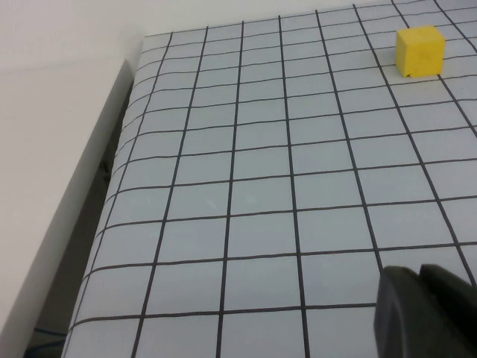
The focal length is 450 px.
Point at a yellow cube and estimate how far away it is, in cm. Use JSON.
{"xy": [419, 51], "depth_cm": 42.7}
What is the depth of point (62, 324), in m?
0.379
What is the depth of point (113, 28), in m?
0.617
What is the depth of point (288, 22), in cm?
59.7
